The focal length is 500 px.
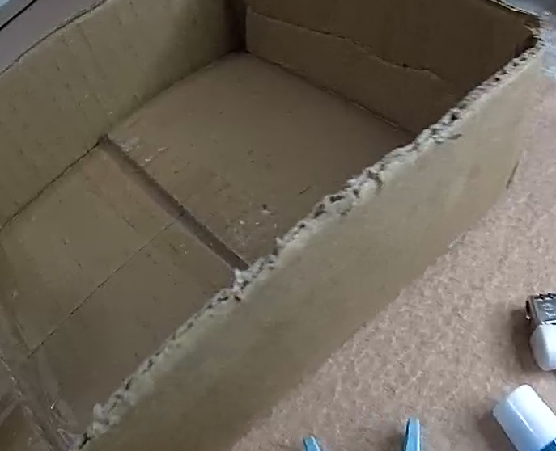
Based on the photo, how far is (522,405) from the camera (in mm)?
108

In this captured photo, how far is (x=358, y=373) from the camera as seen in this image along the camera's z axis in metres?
0.134

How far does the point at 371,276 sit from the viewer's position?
4.50 inches

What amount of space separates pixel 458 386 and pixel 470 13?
0.363 feet

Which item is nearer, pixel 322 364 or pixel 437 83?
pixel 322 364

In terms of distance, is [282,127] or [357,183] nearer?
[357,183]

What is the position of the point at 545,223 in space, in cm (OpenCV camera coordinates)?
(8.9, -0.5, 15.3)

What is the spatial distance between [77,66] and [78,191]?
56 millimetres

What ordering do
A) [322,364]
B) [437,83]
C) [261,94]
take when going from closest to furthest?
[322,364] < [437,83] < [261,94]

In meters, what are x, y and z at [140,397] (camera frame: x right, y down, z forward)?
(-0.022, 0.025, 0.072)

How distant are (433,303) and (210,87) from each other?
145 millimetres

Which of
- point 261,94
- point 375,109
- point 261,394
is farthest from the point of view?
point 261,94

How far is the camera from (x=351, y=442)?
12.2 centimetres

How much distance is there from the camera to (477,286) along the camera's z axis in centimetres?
14.3

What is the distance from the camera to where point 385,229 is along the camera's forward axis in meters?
0.102

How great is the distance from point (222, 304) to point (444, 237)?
8.3cm

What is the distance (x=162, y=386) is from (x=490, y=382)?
0.304 feet

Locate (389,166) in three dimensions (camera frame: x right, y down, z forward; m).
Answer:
(0.020, -0.011, 0.089)

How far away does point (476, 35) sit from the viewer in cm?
13.5

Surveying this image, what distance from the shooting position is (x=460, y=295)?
142mm

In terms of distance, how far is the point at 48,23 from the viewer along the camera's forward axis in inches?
15.01

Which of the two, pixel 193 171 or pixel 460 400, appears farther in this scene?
pixel 193 171

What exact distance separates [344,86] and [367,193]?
0.123m
